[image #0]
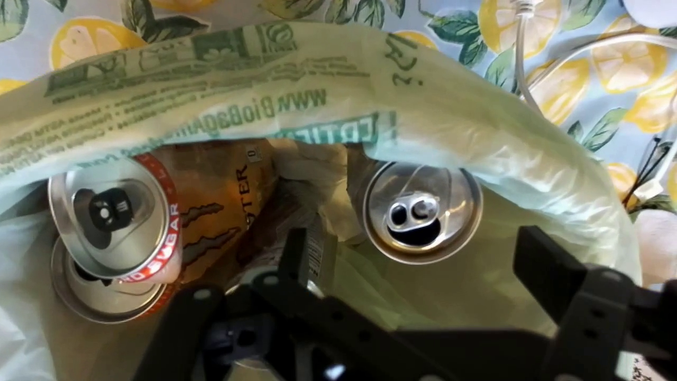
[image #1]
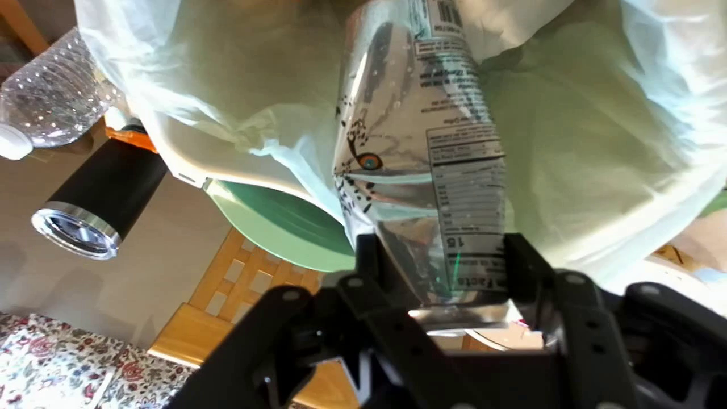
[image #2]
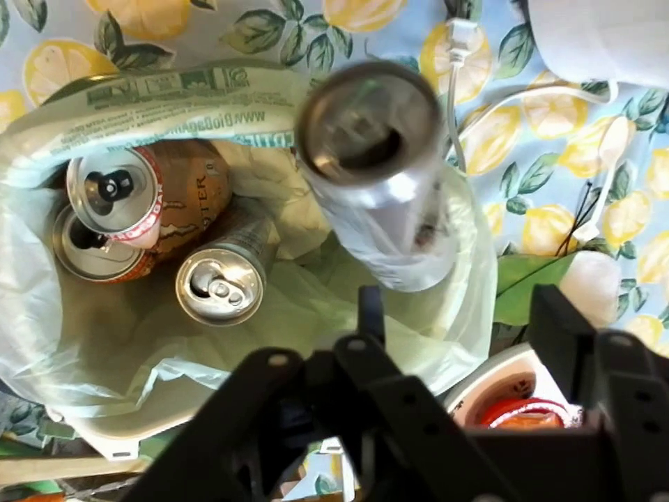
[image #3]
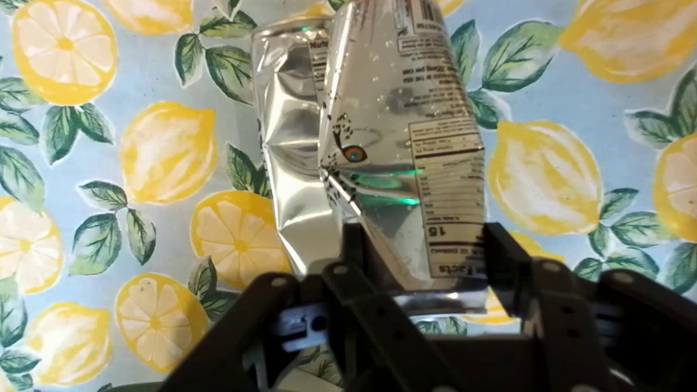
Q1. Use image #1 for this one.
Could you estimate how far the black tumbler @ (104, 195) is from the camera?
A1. That's 18.7 inches.

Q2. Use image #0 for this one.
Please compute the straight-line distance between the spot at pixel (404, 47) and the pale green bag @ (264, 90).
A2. Somewhere around 2.3 inches.

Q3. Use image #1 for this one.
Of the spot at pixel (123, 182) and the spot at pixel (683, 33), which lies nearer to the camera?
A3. The spot at pixel (683, 33).

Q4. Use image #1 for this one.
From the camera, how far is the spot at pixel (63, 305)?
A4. It's roughly 47.9 inches from the lens.

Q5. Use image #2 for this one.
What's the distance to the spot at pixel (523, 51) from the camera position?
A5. It's about 19.5 inches away.

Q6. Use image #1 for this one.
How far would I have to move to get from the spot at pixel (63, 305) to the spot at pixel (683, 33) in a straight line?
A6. Somewhere around 59.1 inches.

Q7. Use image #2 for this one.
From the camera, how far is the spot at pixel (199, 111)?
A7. 10.5 inches from the camera.

